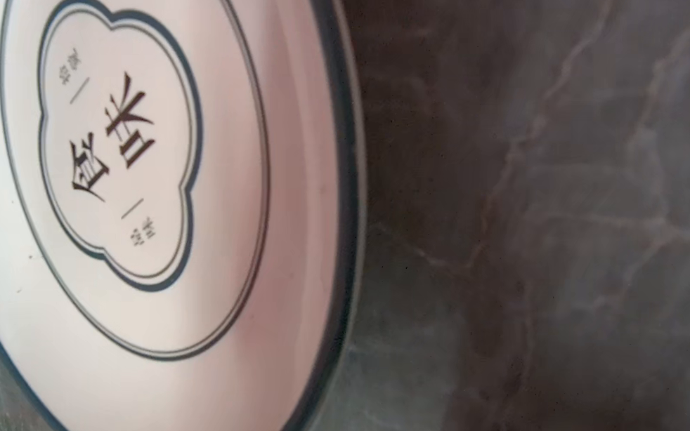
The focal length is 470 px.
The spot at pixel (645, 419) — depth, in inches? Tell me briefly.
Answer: Measured from the camera, the spot at pixel (645, 419) is 3.1 inches away.
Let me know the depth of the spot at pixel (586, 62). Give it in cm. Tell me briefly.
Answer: The spot at pixel (586, 62) is at a depth of 7.4 centimetres.
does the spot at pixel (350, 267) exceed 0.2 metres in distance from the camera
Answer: Nope
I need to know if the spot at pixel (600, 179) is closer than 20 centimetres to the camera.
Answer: Yep
